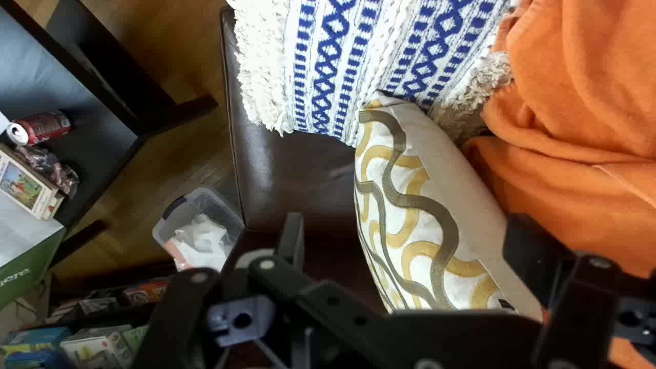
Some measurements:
Relative to the camera, the point at [255, 113] sits at a depth of 78cm.
Looking at the point at [175, 109] and the point at [60, 304], what sits nearer the lens is the point at [175, 109].
Of the two, the point at [52, 197] and the point at [341, 140], the one nearest the camera is the point at [341, 140].
The scene depth at the point at [105, 325] is 158cm.
Along the camera's viewing axis, the point at [319, 222] is 101cm out.
Measured in 3D, the distance from the point at [341, 140] to the point at [319, 222] is 29cm.
From the point at [255, 113] to the point at [60, 304] it is 175cm.
